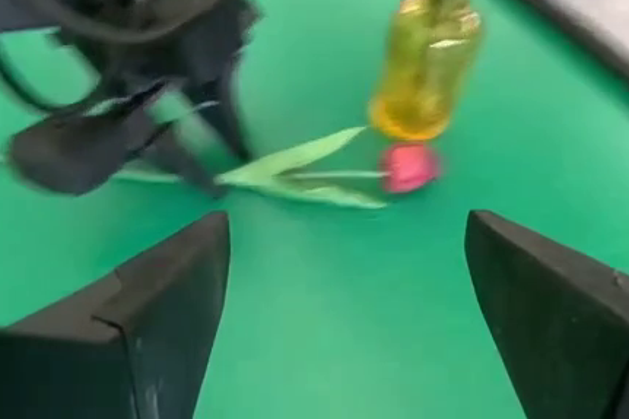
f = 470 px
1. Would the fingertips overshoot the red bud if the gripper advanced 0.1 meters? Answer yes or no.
no
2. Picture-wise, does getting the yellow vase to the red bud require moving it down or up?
down
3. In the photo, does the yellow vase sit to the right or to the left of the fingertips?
right
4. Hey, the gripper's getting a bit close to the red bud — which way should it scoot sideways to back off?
left
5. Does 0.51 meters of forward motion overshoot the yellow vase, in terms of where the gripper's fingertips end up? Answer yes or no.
yes
